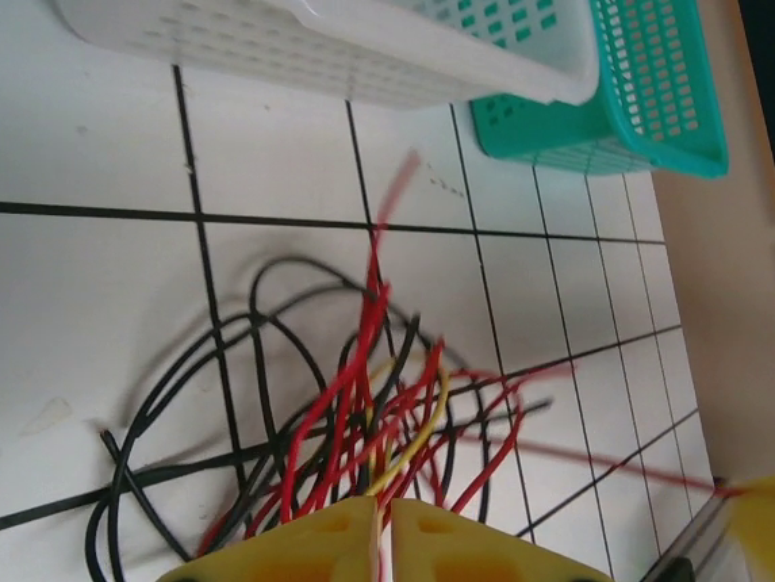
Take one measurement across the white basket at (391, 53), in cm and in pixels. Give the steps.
True size ≈ 21.4 cm
Edge pixels: (144, 53), (597, 53)
Size in pixels = 597 - 144 = 453 px
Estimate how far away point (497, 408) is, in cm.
34.7
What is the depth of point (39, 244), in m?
0.18
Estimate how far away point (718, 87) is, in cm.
64.6
